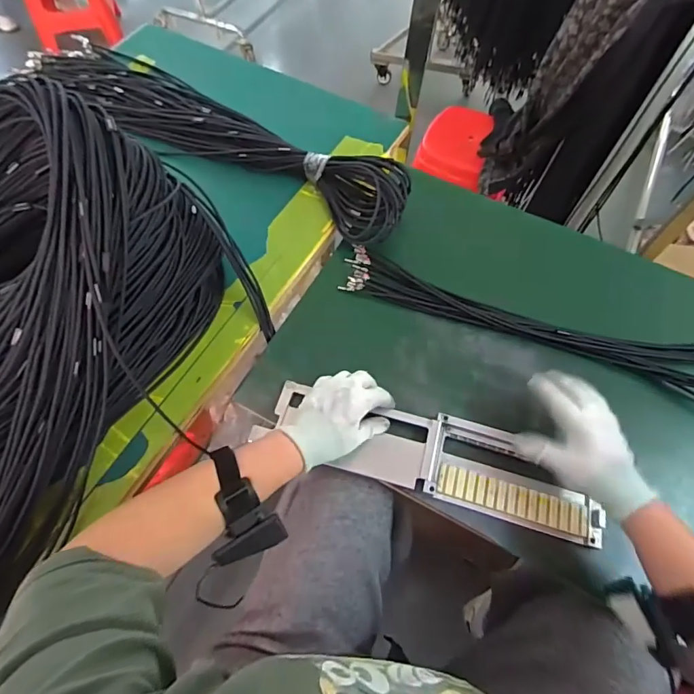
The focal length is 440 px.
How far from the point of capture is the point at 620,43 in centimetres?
75.8

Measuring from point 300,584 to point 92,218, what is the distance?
43.6 cm

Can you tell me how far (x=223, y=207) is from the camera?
73.5cm

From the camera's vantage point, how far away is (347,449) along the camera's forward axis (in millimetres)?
471

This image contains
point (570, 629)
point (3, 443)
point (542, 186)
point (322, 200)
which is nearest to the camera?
point (3, 443)

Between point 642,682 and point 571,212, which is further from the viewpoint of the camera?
point 571,212

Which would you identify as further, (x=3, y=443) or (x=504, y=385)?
(x=504, y=385)

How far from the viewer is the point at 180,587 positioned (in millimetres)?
885

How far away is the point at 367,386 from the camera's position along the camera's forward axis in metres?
0.520

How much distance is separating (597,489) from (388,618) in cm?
101.1

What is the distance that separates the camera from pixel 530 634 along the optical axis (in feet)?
1.680

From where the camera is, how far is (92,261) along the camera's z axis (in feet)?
1.340

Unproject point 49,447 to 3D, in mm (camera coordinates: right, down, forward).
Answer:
(-300, 102, 439)

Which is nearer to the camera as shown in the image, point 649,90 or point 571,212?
point 649,90

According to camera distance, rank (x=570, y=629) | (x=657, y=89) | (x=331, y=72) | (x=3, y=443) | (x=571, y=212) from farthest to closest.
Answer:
(x=331, y=72) → (x=571, y=212) → (x=657, y=89) → (x=570, y=629) → (x=3, y=443)

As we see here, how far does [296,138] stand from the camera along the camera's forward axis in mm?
907

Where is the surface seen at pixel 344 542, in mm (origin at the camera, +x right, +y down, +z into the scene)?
(-3, 226, 501)

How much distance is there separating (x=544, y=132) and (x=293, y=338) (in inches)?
32.92

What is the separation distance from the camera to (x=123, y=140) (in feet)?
1.440

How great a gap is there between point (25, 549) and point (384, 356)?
17.47 inches

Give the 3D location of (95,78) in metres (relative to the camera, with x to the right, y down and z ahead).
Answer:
(-0.437, -0.466, 0.755)

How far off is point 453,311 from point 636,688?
45.2 cm

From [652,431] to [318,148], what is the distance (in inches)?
31.20
